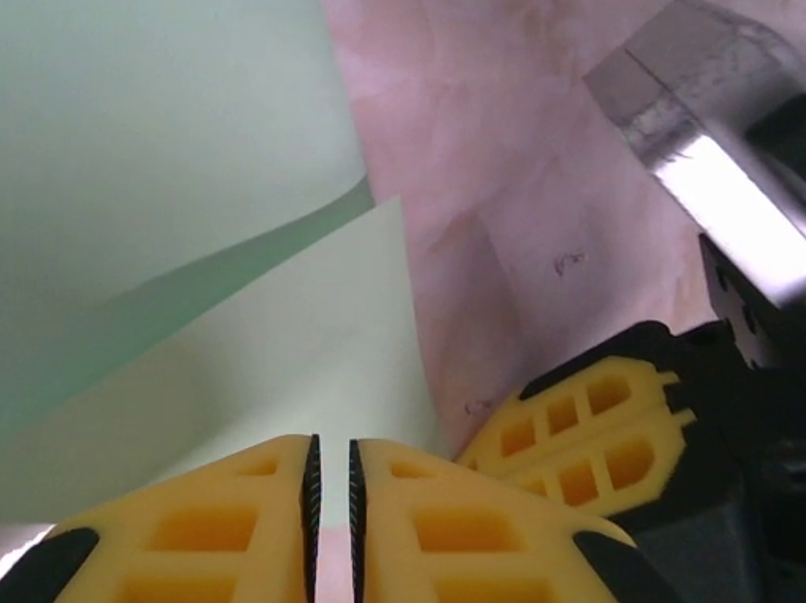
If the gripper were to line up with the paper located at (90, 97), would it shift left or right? From what I can see, left.
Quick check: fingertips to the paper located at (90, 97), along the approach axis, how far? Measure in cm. Approx. 2.8 centimeters.
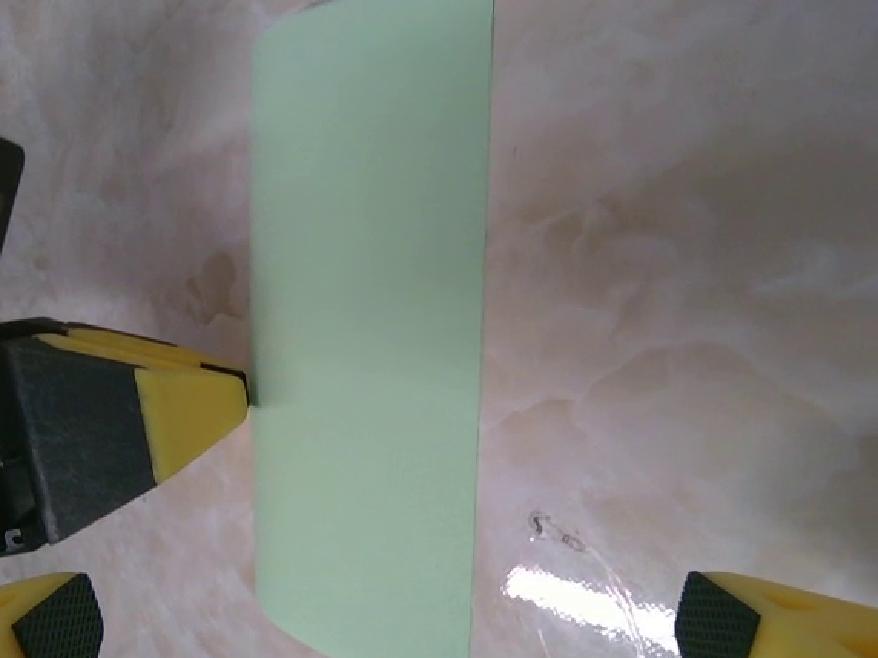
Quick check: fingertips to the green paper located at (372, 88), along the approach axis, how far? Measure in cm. Approx. 11.8 centimeters.
